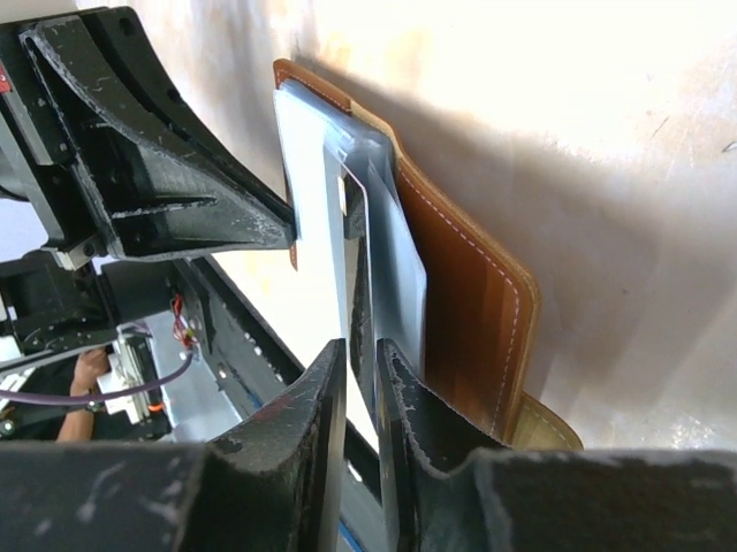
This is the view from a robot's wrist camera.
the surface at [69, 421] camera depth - 58.3 inches
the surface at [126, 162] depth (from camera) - 8.6 inches
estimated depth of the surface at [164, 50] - 13.6 inches
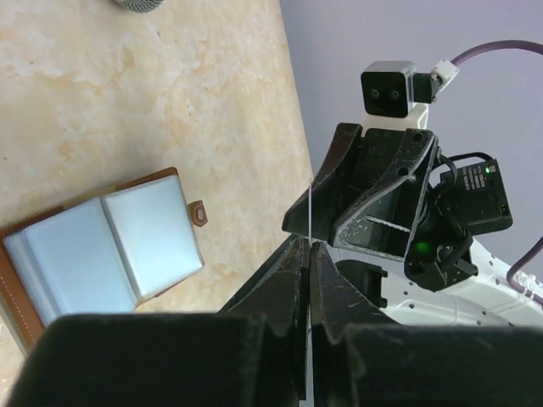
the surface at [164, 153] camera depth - 14.7 inches
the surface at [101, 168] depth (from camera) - 12.2 inches
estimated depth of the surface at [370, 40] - 27.2 inches
